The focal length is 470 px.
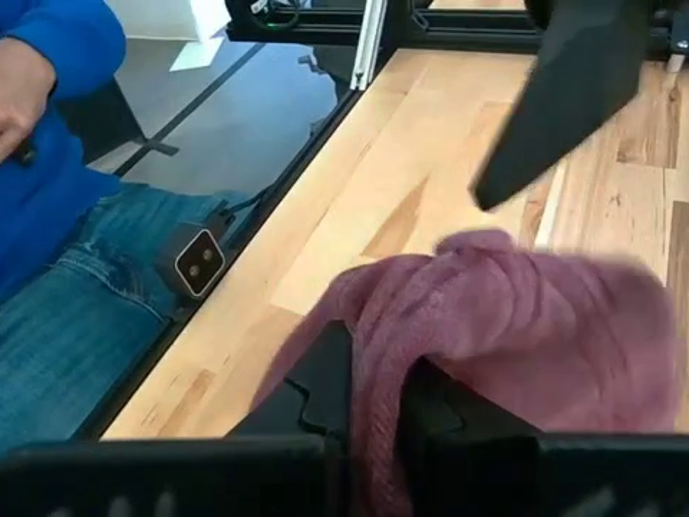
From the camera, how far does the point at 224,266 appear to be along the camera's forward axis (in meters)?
0.389

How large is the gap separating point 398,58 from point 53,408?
57.1 cm

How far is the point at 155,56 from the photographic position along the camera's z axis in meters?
2.811

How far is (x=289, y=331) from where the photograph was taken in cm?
35.0

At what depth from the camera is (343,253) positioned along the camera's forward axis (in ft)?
1.290

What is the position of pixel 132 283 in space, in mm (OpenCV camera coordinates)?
(-258, 31, 549)

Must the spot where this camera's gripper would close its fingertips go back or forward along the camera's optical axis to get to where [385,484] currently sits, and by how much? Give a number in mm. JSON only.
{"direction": "back", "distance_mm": 36}

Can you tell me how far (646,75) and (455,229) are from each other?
0.961 feet

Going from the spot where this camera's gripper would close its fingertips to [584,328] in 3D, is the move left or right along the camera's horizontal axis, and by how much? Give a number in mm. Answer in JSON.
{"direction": "right", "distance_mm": 59}

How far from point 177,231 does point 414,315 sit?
0.308 meters

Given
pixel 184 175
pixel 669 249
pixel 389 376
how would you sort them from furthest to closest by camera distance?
pixel 184 175, pixel 669 249, pixel 389 376

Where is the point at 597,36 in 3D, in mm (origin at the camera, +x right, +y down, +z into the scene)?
(65, -58, 124)

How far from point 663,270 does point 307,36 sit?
54.2 cm

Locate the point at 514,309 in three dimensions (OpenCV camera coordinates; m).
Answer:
(0.040, 0.012, 0.112)

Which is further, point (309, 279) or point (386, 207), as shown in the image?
point (386, 207)

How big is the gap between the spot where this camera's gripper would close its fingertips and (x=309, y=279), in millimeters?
272

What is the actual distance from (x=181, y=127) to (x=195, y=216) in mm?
1771

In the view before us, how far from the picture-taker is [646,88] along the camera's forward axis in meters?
0.481

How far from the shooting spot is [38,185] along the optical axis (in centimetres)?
53.7

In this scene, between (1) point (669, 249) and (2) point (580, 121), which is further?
(1) point (669, 249)

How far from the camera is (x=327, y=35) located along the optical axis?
0.654 meters

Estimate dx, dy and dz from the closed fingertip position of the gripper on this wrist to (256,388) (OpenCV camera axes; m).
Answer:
(-0.065, 0.072, 0.212)

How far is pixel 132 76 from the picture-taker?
8.749 ft

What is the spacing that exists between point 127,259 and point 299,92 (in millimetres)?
1861

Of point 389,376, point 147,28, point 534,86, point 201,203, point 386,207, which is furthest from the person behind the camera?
point 147,28

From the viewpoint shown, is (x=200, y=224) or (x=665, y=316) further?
(x=200, y=224)

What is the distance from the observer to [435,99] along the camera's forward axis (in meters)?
0.522
